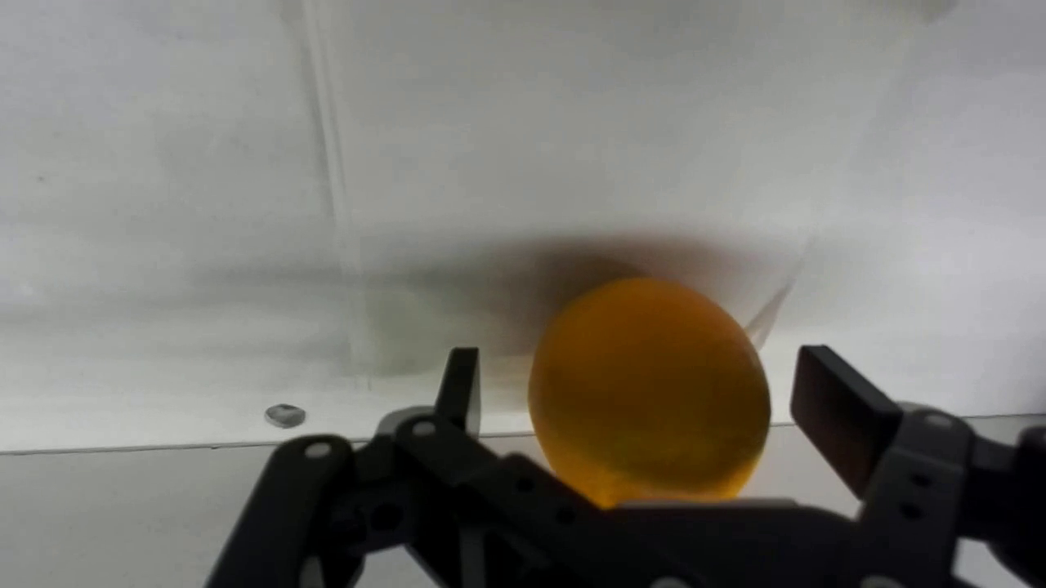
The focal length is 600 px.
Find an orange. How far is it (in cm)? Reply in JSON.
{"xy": [648, 380], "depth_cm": 14.6}
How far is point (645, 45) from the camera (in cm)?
12.6
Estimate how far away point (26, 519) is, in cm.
17.9
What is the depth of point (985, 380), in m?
0.227
